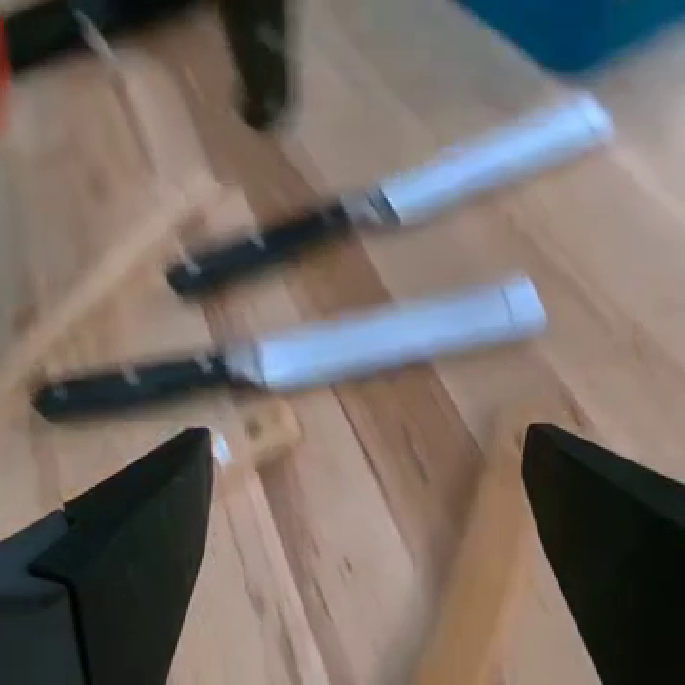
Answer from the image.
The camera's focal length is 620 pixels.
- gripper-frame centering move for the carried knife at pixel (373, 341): right: 13 mm; down: 41 mm
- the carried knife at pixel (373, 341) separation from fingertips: 167 mm
